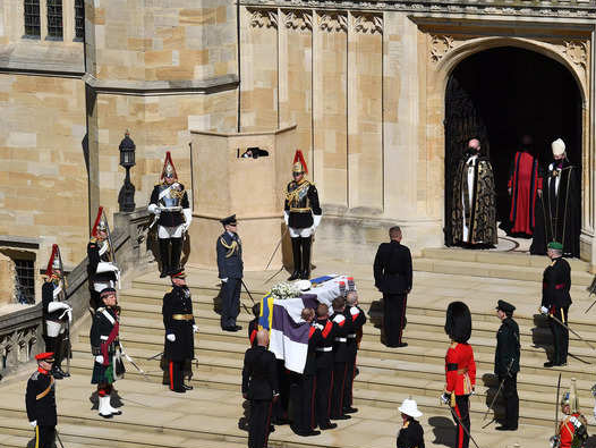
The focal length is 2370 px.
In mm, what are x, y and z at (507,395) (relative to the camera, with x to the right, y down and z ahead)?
(3164, 2590, 35839)

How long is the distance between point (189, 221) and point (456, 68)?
568 cm

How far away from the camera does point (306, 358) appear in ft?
118

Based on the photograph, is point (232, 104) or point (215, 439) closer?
point (215, 439)

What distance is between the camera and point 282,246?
42687 millimetres

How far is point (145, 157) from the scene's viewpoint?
4335 centimetres

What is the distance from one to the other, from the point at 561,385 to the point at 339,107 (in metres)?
8.83

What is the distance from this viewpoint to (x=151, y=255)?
42293 millimetres

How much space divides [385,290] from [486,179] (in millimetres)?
5425

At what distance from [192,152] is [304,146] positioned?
7.77 ft

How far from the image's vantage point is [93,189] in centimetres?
4460

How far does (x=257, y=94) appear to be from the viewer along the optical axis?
4443cm

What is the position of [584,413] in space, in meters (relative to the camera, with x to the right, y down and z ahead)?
(4.37, 2.89, 36.19)

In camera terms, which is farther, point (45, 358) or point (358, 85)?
point (358, 85)

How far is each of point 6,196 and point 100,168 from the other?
3.50 m

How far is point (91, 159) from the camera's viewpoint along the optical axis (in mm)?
44439

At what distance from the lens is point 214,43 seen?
43.8 m

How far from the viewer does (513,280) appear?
41939 mm

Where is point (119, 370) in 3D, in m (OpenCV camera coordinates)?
(-2.83, 2.32, 37.48)

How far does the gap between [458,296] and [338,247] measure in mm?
3638
